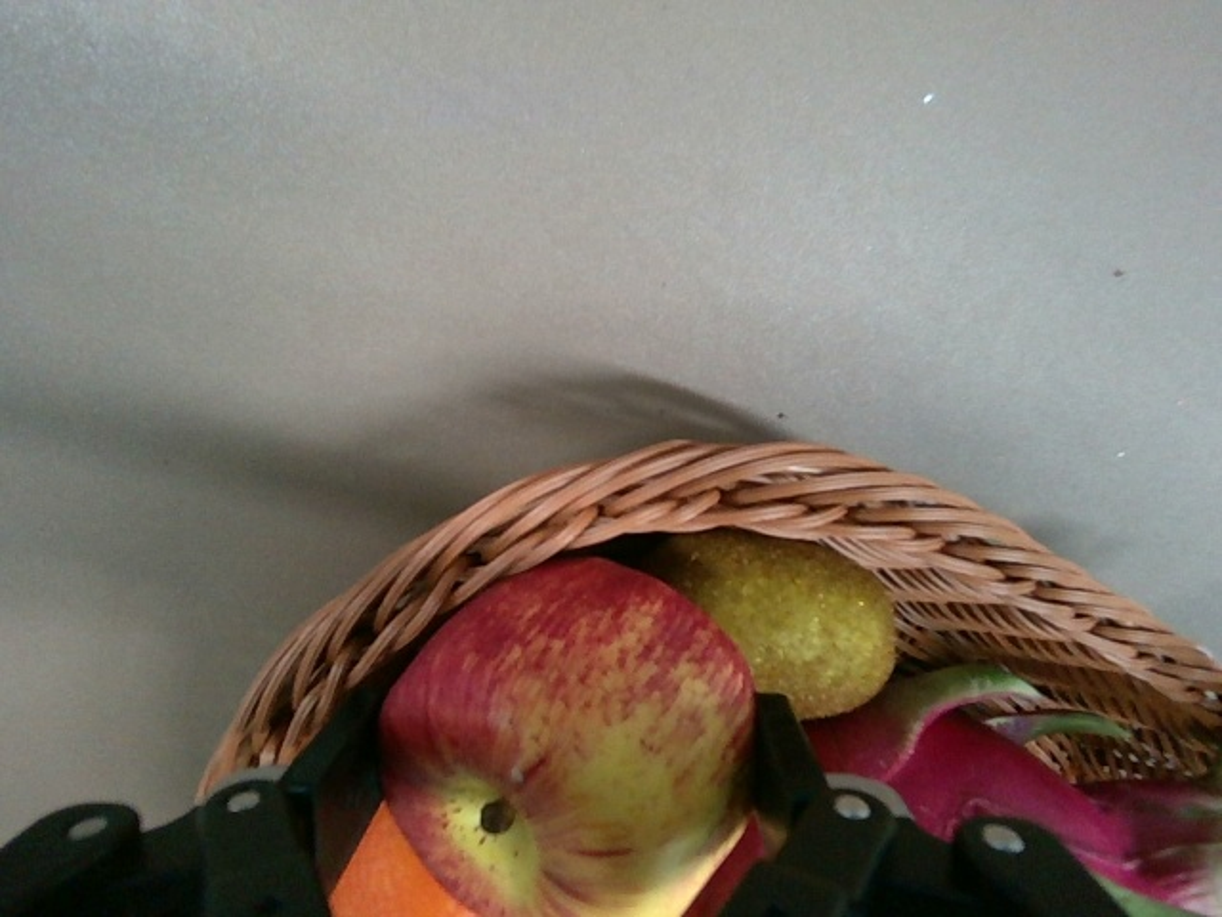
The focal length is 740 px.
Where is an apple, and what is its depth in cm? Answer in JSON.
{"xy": [566, 726], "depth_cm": 11.8}
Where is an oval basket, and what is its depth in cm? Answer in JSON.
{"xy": [982, 593], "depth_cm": 18.5}
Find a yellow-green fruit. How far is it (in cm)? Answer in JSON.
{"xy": [804, 612], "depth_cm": 16.9}
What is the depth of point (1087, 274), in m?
0.222
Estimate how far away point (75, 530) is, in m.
0.200
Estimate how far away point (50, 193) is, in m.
0.174
